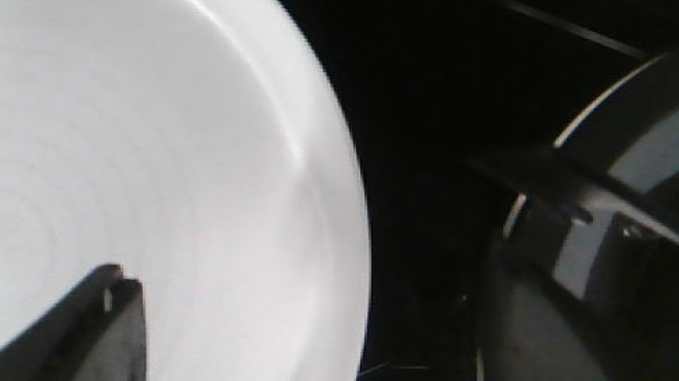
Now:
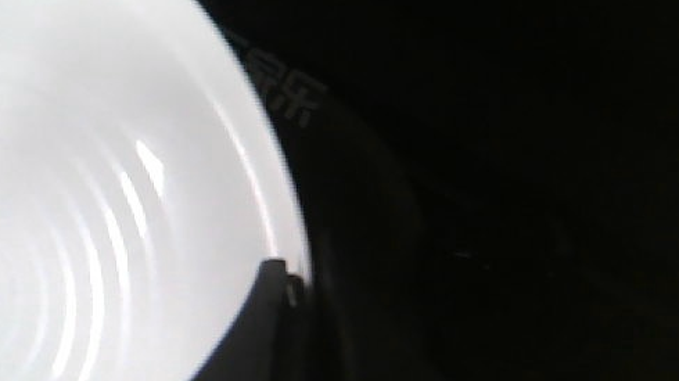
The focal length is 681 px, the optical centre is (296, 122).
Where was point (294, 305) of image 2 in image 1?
on the gripper
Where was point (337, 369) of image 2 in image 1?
on the gripper
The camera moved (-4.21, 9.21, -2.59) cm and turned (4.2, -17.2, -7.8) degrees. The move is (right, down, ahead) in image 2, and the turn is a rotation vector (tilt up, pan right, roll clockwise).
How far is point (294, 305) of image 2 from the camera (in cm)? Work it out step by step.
Match in image 1: it moves with the camera, so can't triangulate
Depth ~ 9.5 cm
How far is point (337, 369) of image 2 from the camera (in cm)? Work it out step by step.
Match in image 1: it moves with the camera, so can't triangulate
Depth ~ 8.0 cm
